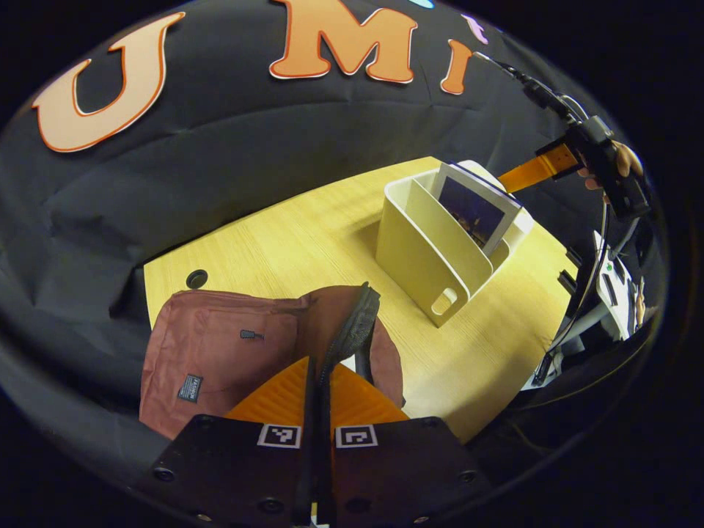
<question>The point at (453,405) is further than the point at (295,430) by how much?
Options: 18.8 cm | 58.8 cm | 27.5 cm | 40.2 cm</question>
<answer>27.5 cm</answer>
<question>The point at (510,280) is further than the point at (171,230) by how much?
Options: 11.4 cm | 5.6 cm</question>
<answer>11.4 cm</answer>
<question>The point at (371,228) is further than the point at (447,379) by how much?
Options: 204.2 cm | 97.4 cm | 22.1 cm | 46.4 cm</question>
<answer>22.1 cm</answer>
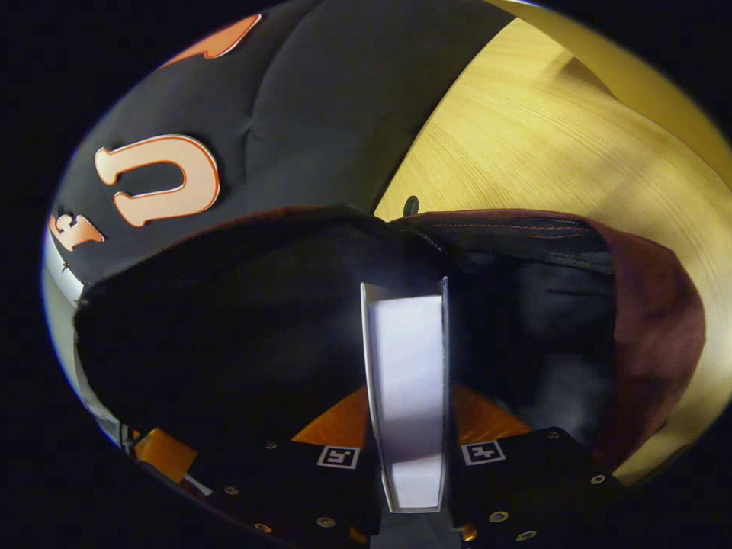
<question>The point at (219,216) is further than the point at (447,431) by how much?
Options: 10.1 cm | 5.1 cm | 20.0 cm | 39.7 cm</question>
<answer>39.7 cm</answer>
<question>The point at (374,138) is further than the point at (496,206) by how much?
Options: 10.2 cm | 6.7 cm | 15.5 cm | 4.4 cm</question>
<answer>15.5 cm</answer>
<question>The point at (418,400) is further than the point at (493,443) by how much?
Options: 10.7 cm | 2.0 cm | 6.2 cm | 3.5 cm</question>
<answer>3.5 cm</answer>
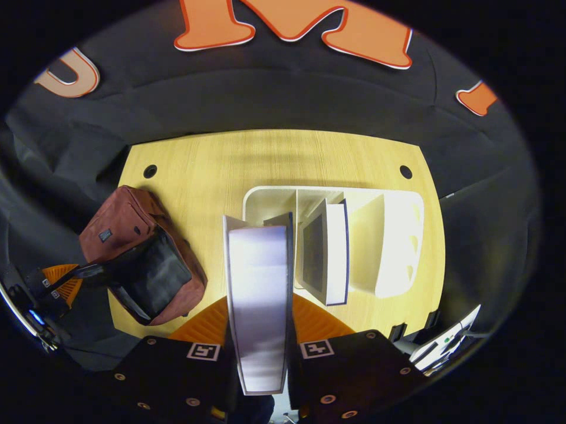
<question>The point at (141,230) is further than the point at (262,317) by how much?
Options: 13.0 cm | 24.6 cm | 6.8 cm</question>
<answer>24.6 cm</answer>
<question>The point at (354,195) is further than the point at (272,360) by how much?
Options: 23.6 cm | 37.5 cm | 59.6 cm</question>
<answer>23.6 cm</answer>
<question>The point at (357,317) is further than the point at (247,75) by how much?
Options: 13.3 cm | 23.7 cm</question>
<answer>13.3 cm</answer>
